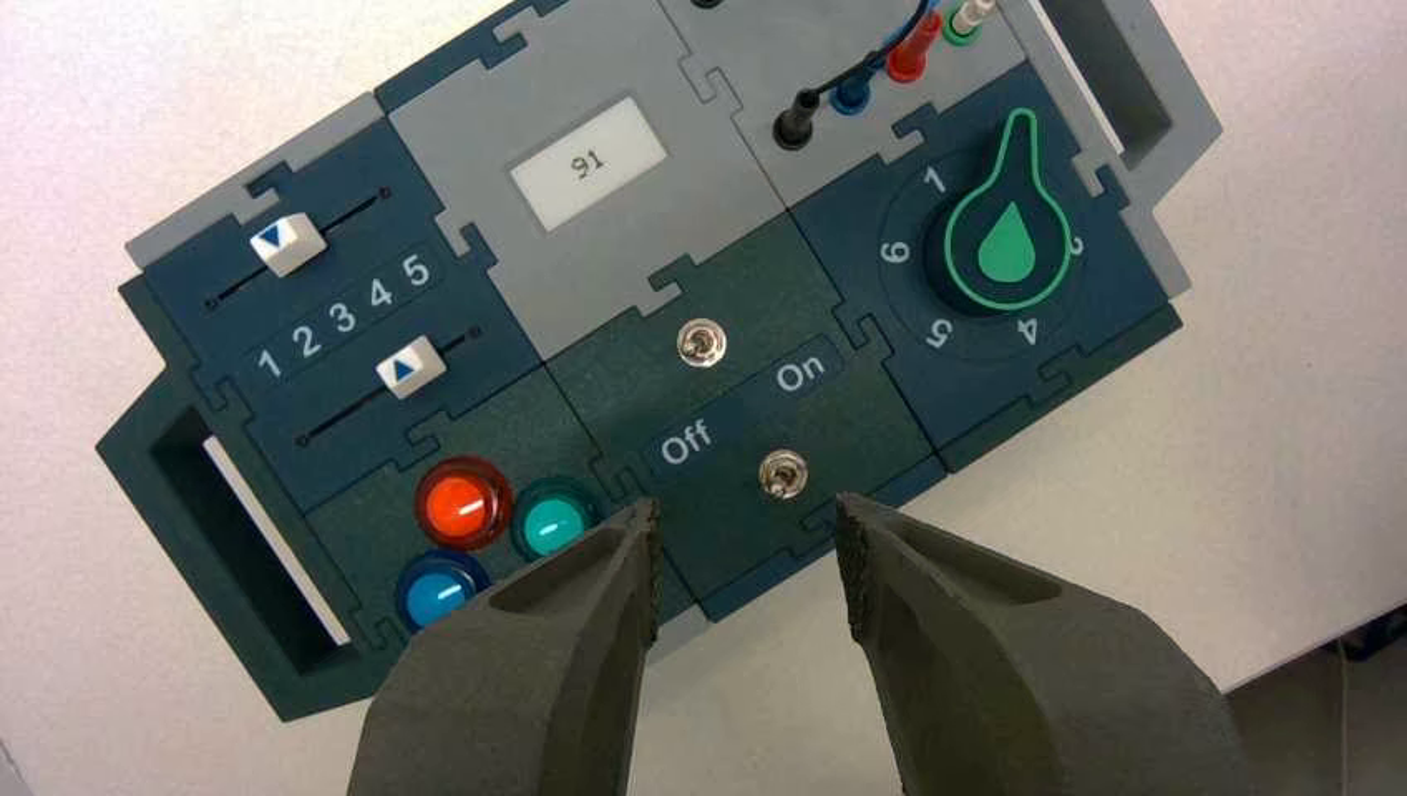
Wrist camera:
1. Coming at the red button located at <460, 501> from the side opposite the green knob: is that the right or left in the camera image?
left
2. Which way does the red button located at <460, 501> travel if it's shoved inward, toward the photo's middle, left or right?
right
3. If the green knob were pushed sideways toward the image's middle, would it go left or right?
left
